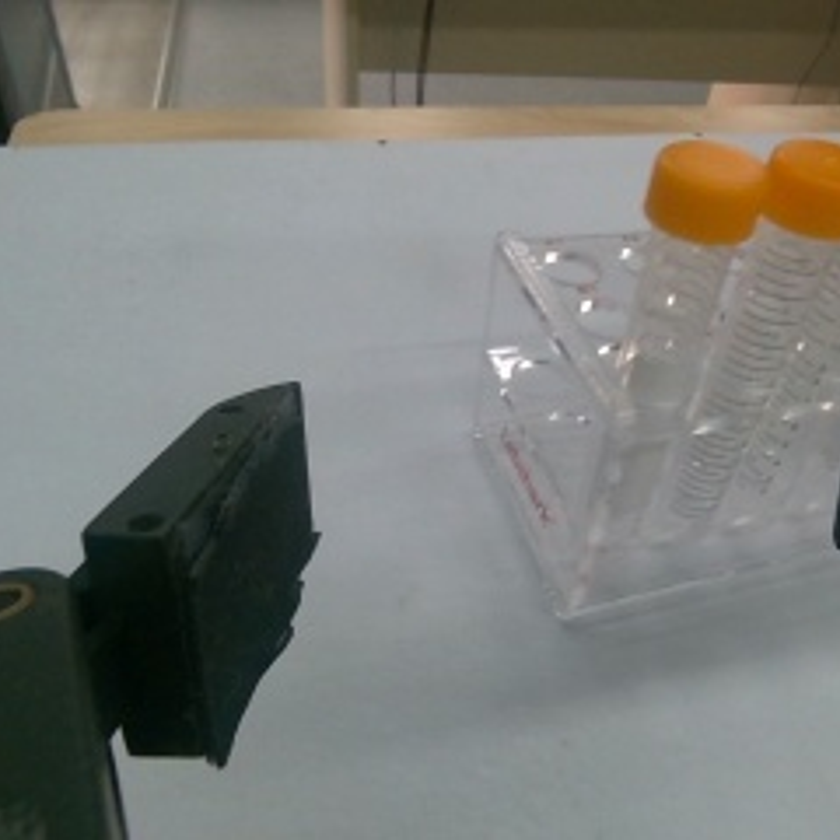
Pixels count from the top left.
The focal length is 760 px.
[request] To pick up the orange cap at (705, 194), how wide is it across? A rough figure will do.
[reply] Close to 2 centimeters.
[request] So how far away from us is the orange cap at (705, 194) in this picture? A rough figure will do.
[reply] Approximately 13 centimeters.
